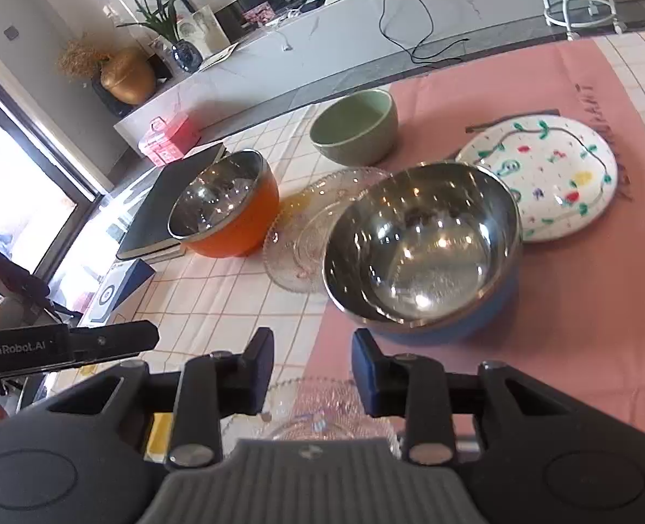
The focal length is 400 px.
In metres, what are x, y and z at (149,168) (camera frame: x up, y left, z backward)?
(0.533, 0.995, -2.160)

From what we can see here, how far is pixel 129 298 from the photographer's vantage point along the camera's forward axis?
47.6cm

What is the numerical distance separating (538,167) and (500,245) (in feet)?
0.430

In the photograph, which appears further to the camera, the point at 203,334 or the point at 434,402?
the point at 203,334

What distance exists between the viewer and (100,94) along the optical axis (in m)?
2.050

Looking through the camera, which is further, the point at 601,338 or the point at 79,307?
the point at 79,307

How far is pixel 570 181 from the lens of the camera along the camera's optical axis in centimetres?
27.5

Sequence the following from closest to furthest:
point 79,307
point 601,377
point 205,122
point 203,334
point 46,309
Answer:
point 601,377 → point 203,334 → point 46,309 → point 79,307 → point 205,122

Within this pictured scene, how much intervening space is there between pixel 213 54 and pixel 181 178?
1.566 meters

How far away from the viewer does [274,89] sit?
1.787m

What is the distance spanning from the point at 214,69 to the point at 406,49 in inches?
35.67

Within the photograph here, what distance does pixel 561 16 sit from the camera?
3.302ft

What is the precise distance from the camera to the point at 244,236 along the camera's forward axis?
0.396 m

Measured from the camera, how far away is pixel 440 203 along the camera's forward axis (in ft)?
0.842

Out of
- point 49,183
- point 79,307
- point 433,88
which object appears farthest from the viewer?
point 49,183

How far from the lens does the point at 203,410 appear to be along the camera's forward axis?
2.74 inches

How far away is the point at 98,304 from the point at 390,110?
0.430 m

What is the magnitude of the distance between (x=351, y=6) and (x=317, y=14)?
0.149 meters

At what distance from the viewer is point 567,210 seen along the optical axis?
0.859 feet

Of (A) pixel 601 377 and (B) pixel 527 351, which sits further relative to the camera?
(B) pixel 527 351

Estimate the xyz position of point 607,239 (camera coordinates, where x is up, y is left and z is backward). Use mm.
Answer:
(13, -200, -235)

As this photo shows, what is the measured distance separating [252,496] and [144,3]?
7.573 feet

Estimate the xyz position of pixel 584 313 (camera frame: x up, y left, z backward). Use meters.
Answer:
(-0.035, -0.165, -0.218)
